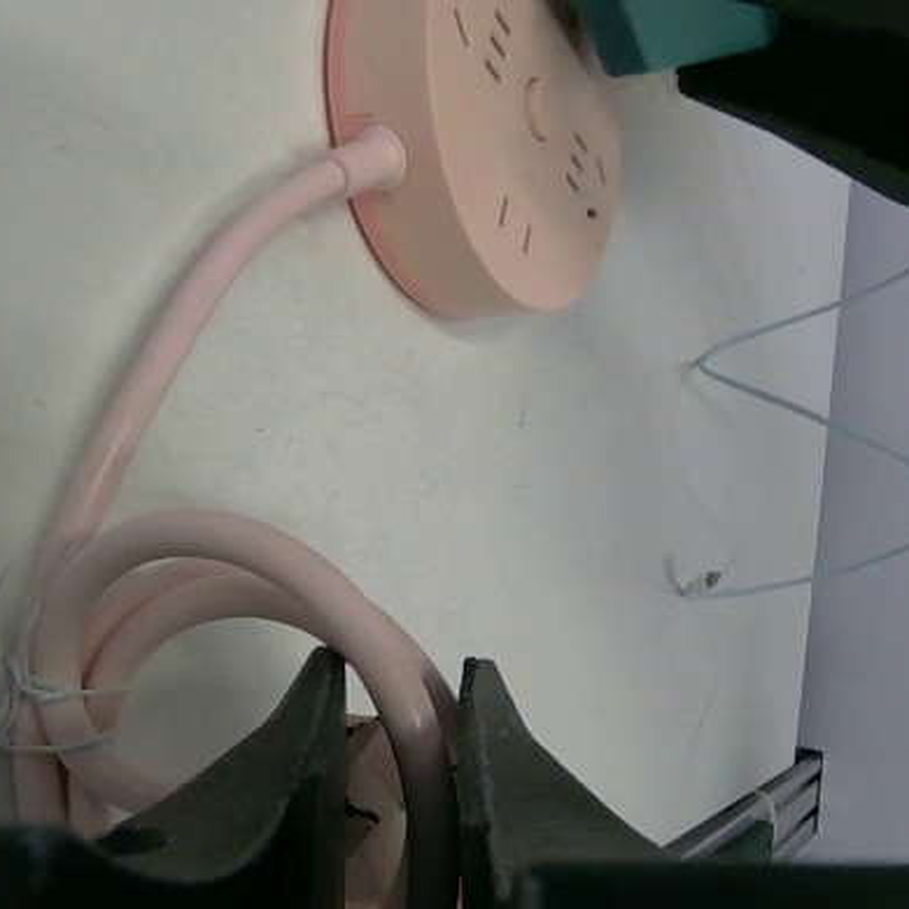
| remaining fingertip advance to the round pink power strip seen at 490,92 (centimeters) | 13.6 |
| depth to the teal charger block seen at 639,36 (centimeters) | 22.6 |
| required lateral move for the teal charger block seen at 639,36 | right |
